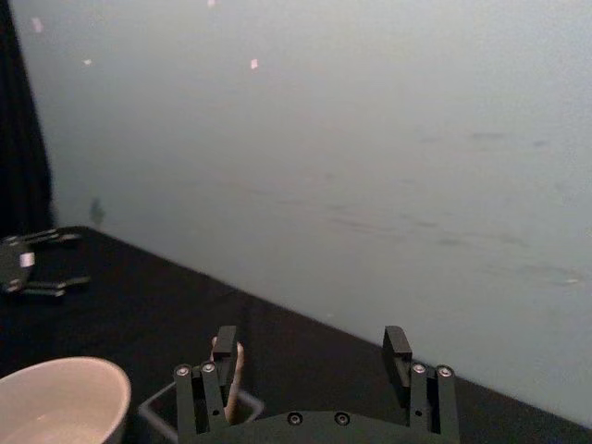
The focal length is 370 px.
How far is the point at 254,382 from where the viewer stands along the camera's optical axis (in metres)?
0.417

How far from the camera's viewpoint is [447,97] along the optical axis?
1.244 ft

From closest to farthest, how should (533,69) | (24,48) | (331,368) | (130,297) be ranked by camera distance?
(533,69), (331,368), (130,297), (24,48)

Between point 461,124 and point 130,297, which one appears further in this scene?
point 130,297

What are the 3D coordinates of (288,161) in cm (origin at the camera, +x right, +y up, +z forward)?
(-0.8, 8.6, 51.3)

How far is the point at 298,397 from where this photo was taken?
0.400 metres

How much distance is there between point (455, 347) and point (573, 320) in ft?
0.415

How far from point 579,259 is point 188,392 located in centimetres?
38.6

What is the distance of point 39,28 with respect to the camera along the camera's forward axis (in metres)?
0.782

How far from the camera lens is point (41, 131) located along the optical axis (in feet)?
2.921

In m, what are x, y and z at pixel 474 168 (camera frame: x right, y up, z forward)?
(0.190, 0.056, 0.381)

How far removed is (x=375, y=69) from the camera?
41.3cm

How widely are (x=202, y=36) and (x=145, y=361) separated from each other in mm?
461

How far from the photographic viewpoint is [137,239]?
777 millimetres

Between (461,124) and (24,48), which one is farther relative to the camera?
(24,48)

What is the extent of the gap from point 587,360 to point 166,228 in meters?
0.657

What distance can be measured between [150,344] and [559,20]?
1.834ft

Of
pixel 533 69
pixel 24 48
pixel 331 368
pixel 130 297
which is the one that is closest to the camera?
pixel 533 69

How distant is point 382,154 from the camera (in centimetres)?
43.4

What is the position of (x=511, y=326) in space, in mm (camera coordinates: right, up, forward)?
(241, -115, 400)

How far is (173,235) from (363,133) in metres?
0.433

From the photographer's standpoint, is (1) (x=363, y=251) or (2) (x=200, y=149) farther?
(2) (x=200, y=149)

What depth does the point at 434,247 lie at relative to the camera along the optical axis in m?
0.427
